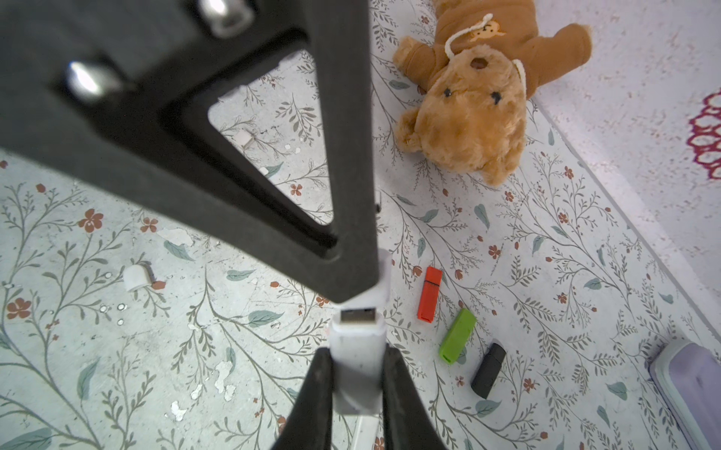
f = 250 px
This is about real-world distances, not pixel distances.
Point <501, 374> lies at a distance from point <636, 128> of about 38.9 centimetres.
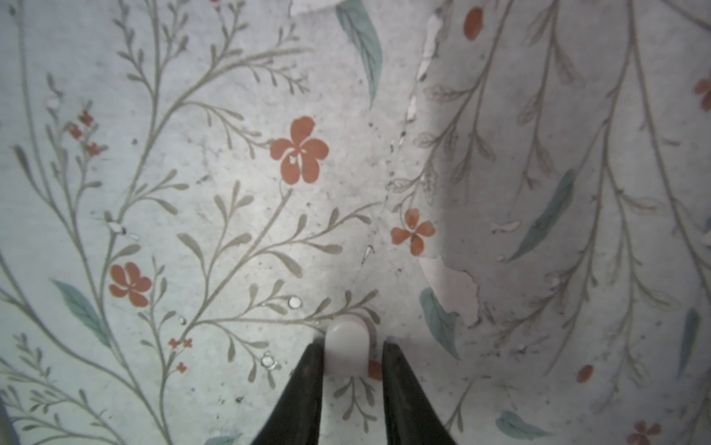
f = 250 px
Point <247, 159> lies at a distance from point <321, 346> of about 7.0 centimetres.
